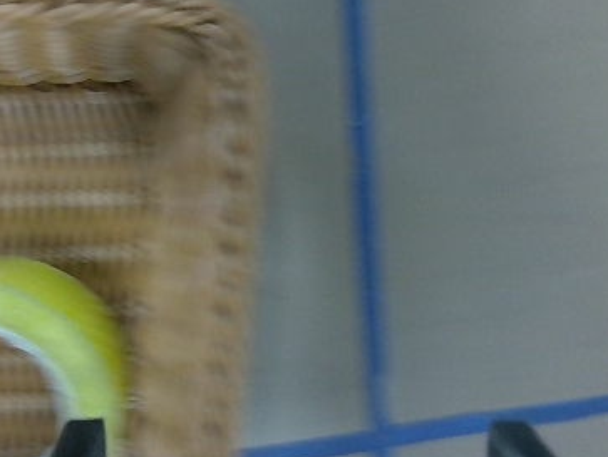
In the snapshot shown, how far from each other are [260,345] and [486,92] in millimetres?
169

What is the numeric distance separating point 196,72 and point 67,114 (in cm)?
8.5

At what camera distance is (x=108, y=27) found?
285 millimetres

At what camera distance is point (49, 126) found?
350mm

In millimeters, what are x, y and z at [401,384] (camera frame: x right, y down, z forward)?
(49, 79, 407)

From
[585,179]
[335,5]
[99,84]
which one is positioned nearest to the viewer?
[99,84]

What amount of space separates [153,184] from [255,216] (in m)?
0.055

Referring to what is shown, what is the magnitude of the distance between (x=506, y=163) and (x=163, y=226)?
17.5 centimetres

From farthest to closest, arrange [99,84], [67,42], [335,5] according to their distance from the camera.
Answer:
[335,5]
[99,84]
[67,42]

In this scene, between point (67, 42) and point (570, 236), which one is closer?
point (67, 42)

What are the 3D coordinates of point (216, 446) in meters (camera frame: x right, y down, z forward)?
(-0.034, 0.084, 0.304)

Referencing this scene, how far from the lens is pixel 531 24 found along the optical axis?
390mm

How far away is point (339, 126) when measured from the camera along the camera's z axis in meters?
0.383

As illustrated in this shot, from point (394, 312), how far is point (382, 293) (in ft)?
0.037

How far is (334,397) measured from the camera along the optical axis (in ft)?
1.322

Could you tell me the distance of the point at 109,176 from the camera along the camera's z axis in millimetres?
358

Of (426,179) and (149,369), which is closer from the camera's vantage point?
(149,369)

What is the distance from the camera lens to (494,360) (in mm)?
412

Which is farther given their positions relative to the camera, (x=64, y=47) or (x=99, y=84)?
(x=99, y=84)

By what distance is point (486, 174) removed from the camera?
39.8 centimetres

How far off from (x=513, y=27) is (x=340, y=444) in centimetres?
22.7

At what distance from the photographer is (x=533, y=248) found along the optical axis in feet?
1.335

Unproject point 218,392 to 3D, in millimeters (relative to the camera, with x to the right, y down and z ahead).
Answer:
(-33, 63, 300)
